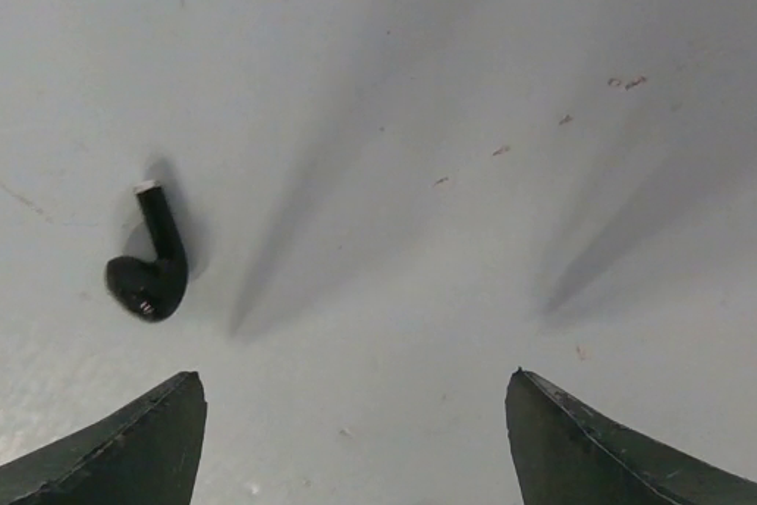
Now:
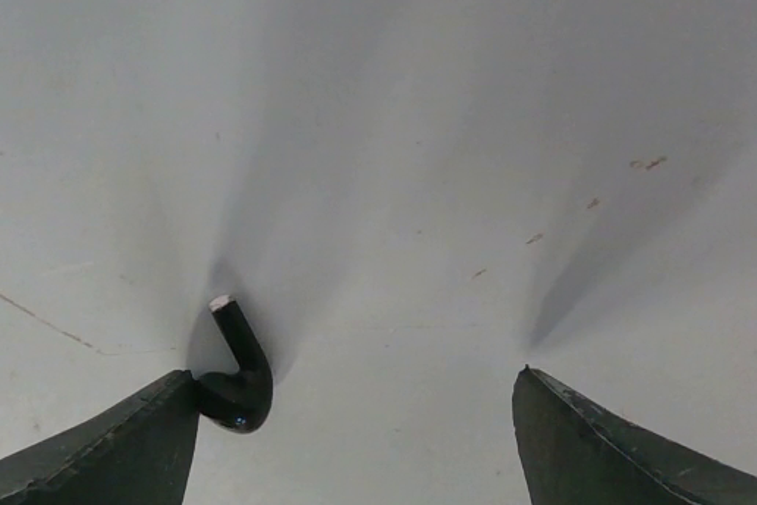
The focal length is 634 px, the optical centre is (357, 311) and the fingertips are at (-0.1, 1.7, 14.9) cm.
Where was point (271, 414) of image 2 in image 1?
[183, 307]
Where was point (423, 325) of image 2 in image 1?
[374, 231]
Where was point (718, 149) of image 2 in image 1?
[702, 75]
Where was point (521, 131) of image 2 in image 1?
[496, 33]
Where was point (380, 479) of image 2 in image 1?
[322, 388]
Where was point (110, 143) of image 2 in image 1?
[70, 1]
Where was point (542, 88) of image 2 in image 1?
out of view
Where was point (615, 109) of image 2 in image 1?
[597, 19]
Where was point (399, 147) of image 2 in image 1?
[365, 36]
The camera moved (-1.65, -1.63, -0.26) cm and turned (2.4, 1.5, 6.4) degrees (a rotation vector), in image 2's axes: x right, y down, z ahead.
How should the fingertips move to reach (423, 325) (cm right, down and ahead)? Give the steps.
Match in image 1: (374, 231)
Lens distortion: small
Without the rotation = (374, 231) rotated by (-2.4, -1.5, -6.4) degrees = (350, 257)
Shift in x = 350 - 423 = -73 px
Pixels from centre = 350 - 357 = -7 px
Depth = (focal length * move right - pixels from centre * move ahead) / shift = (634 * (-1.65) - (-7) * (-0.26)) / (-73) = (-1046.1 - 1.82) / (-73) = -1047.92 / (-73) = 14.4 cm
Right of the camera = (x - centre x) * depth / focal length = (423 - 357) * 14.4 / 634 = 1.5 cm
Down from the camera = (y - centre y) * depth / focal length = (325 - 311) * 14.4 / 634 = 0.3 cm
Offset = (right, down, depth) - fingertips = (1.5, 0.3, 14.4) - (-0.1, 1.7, 14.9) = (1.6, -1.4, -0.5) cm
Between the fingers? maybe
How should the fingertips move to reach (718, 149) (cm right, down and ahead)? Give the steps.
Match in image 1: (702, 75)
Lens distortion: small
Without the rotation = (702, 75) rotated by (-2.4, -1.5, -6.4) degrees = (650, 73)
Shift in y = 73 - 149 = -76 px
Pixels from centre = 73 - 311 = -238 px
Depth = (focal length * move down - pixels from centre * move ahead) / shift = (634 * (-1.63) - (-238) * (-0.26)) / (-76) = (-1033.42 - 61.88) / (-76) = -1095.3 / (-76) = 14.4 cm
Right of the camera = (x - centre x) * depth / focal length = (718 - 357) * 14.4 / 634 = 8.2 cm
Down from the camera = (y - centre y) * depth / focal length = (149 - 311) * 14.4 / 634 = -3.7 cm
Offset = (right, down, depth) - fingertips = (8.2, -3.7, 14.4) - (-0.1, 1.7, 14.9) = (8.3, -5.4, -0.5) cm
Between the fingers? no
